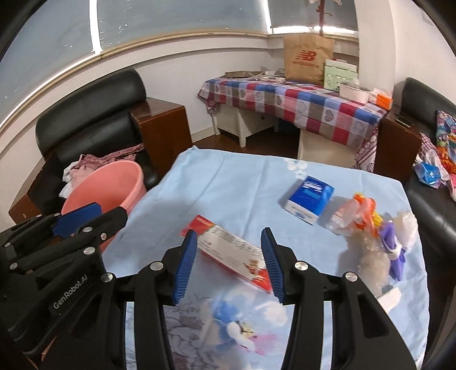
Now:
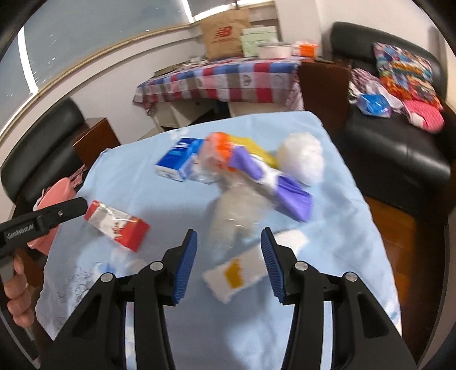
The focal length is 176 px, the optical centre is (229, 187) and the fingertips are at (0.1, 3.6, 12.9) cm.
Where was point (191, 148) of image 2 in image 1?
[326, 194]
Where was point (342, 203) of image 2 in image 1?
[417, 271]
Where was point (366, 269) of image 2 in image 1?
[420, 316]
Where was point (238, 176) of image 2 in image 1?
[376, 241]
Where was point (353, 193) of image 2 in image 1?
[423, 263]
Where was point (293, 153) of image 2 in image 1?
[407, 230]
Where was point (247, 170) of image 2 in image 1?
[387, 240]
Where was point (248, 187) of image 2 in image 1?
[386, 254]
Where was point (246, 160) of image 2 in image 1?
[391, 234]
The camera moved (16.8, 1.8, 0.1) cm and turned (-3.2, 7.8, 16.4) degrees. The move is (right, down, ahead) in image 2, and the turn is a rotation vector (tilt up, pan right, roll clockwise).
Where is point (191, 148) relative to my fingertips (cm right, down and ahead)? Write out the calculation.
In image 1: (326, 194)
Lens distortion: too large to triangulate
Depth by eye ≈ 25.9 cm
Right of the camera ≈ -5.7 cm
Down from the camera ≈ -5.9 cm
From the fingertips = (right, down, depth) - fingertips = (-5.7, -5.9, 25.9) - (0.1, 3.6, 12.9) = (-5.8, -9.5, 13.0) cm
Would closing now pinch that exact spot? no
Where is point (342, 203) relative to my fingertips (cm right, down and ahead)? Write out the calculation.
In image 1: (417, 271)
Lens distortion: too large to triangulate
Depth by eye ≈ 16.3 cm
Right of the camera ≈ 12.4 cm
Down from the camera ≈ 1.8 cm
From the fingertips = (right, down, depth) - fingertips = (12.4, 1.8, 16.3) - (0.1, 3.6, 12.9) = (12.3, -1.8, 3.4) cm
Would closing now pinch that exact spot? no
